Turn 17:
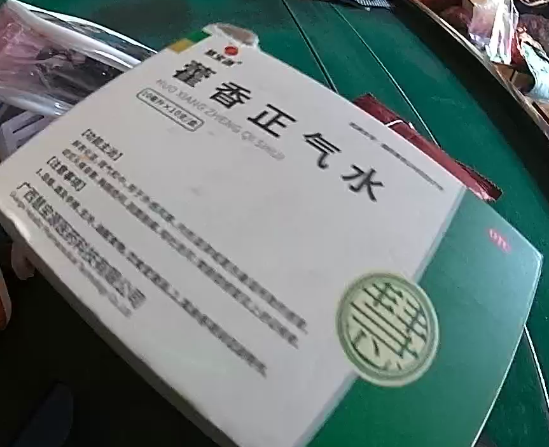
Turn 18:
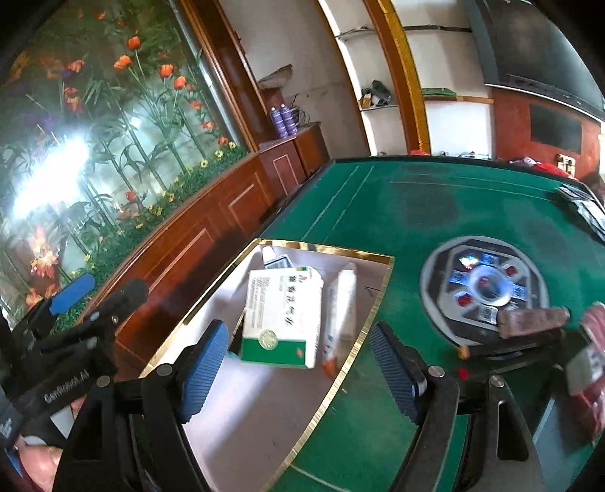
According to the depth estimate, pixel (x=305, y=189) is 0.56 metres from the camera.
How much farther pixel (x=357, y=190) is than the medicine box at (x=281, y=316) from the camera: 0.26 metres.
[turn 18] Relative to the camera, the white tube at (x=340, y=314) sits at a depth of 0.24 metres.
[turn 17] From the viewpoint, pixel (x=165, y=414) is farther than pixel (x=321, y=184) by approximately 0.03 metres.
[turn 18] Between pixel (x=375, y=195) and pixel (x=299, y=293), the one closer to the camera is pixel (x=299, y=293).
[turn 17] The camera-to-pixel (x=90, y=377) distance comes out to 0.11 metres.
